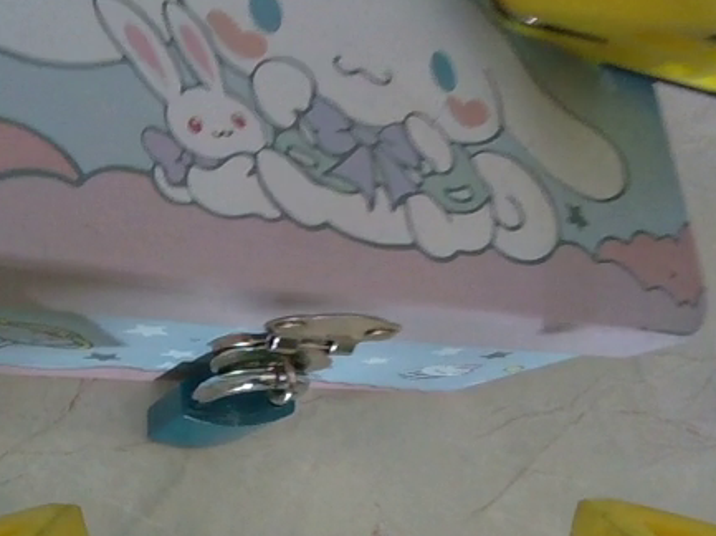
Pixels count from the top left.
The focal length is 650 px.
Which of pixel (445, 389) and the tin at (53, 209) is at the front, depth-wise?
That's the tin at (53, 209).
